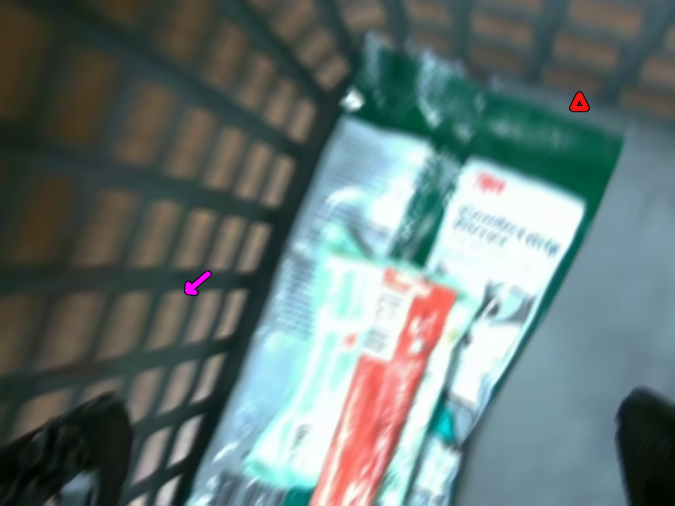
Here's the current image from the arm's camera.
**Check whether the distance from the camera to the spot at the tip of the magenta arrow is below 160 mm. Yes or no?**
No

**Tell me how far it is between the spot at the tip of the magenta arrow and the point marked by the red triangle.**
Approx. 201 mm

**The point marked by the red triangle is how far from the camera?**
Approx. 214 mm

